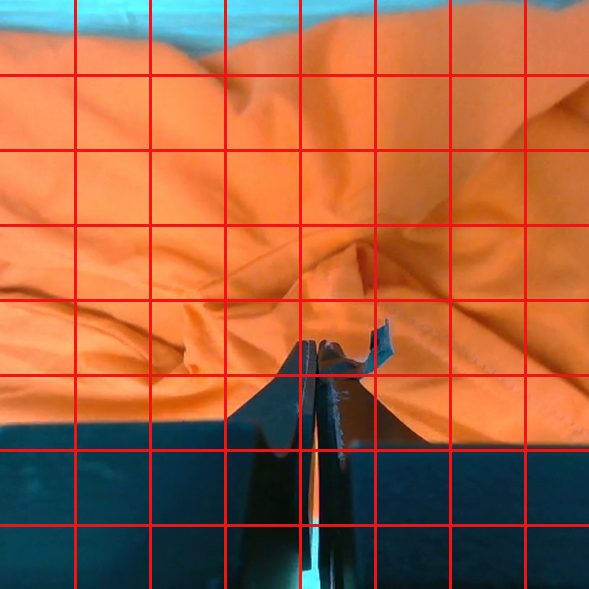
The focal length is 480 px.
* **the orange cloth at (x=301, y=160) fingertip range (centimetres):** 6.7
